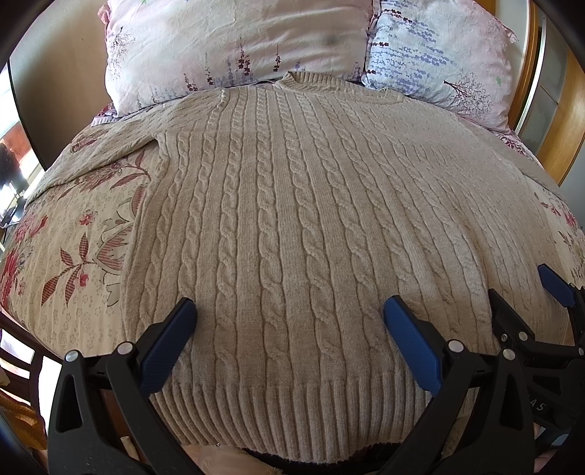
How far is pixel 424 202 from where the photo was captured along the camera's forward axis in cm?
15.1

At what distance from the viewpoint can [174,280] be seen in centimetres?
11.9

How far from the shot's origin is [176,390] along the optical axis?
8.3cm

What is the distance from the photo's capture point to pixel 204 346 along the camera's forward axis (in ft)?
0.320

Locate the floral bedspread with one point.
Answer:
[72, 234]

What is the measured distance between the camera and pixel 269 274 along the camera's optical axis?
0.402 feet

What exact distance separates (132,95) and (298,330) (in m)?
0.484

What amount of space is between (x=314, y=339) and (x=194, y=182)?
147mm

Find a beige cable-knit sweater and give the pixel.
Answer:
(292, 219)

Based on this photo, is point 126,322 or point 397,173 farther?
point 397,173

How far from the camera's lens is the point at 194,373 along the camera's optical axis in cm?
8.9

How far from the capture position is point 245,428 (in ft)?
0.248

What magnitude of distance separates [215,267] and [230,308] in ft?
0.091

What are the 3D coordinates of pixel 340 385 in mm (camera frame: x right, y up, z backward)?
(23, -68, -86)

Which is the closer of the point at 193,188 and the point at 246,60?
the point at 193,188

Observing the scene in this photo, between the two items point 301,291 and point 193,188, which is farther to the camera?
point 193,188

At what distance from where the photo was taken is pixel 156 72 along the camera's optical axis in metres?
0.260

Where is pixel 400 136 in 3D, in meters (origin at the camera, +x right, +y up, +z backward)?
(0.126, 0.118, -0.217)

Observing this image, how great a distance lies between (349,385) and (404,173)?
170 mm
